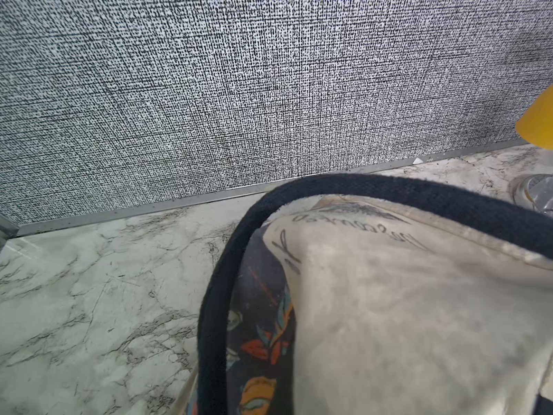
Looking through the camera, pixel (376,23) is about 13in away.
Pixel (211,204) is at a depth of 18in.
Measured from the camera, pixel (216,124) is 15in away.
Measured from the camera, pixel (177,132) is 15in away.
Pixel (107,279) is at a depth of 15in.
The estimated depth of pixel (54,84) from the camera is 13in.
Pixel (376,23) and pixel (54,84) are 17in apart.
